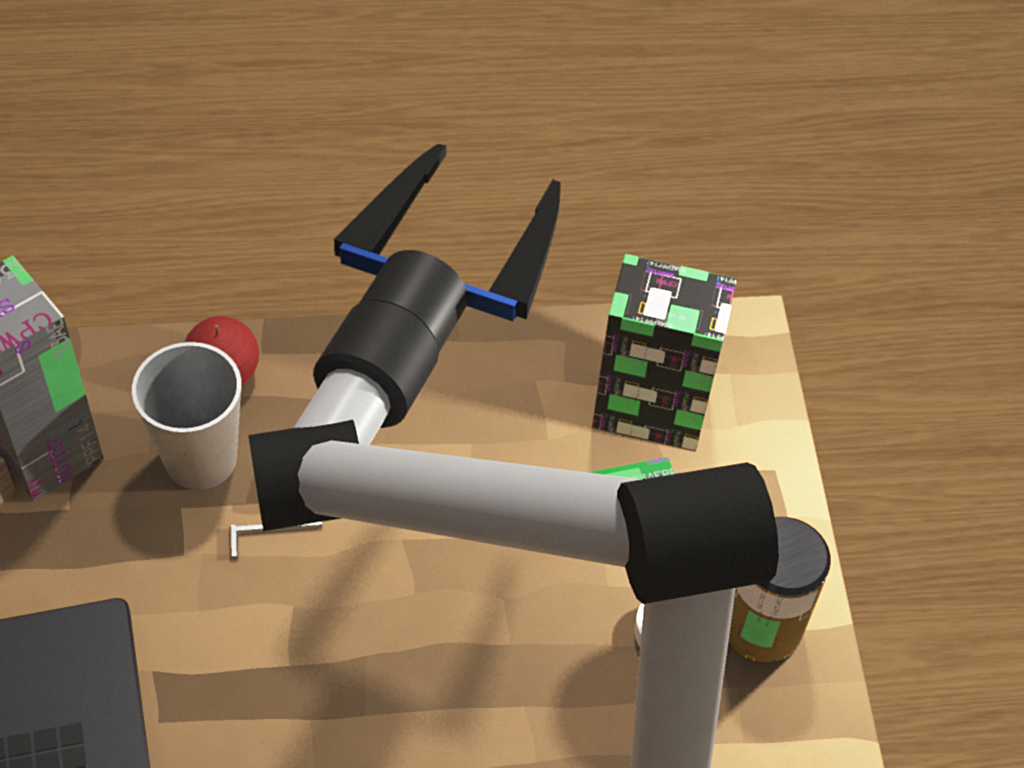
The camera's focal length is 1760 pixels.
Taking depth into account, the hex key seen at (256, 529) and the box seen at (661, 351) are 0.35 m apart.
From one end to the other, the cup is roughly 0.12 m.
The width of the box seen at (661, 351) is 0.09 m.
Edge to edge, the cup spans 0.08 m.
